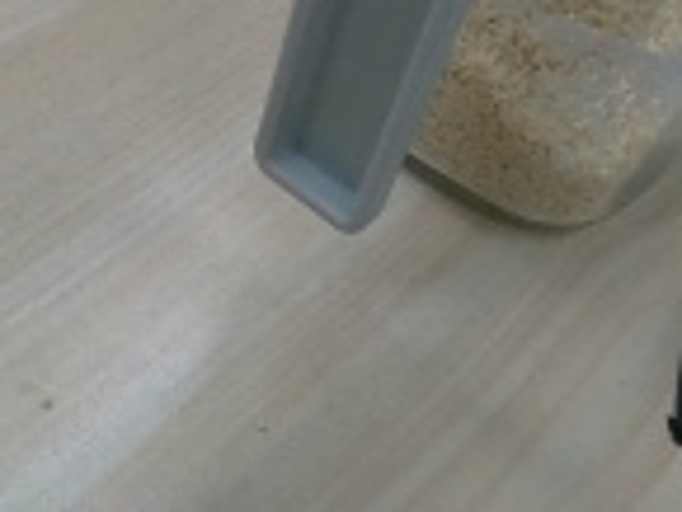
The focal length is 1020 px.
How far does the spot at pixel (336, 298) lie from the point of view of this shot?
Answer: 17.8 centimeters
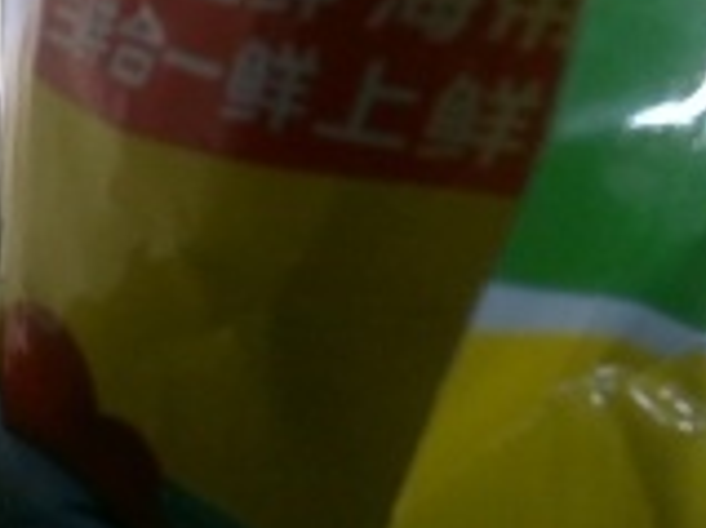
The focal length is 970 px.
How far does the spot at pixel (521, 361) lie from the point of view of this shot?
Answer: 6.0 centimeters
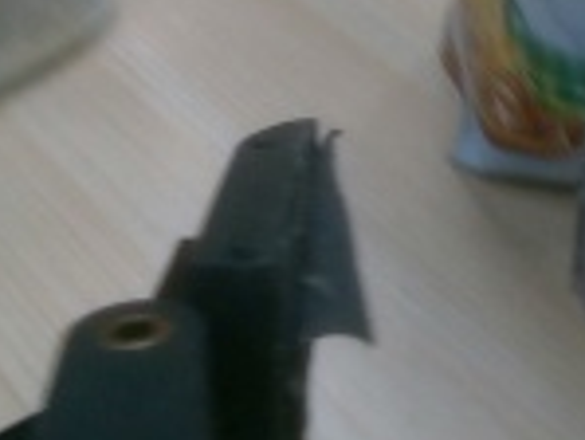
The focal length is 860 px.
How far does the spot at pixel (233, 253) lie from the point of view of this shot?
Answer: 7.5 centimeters
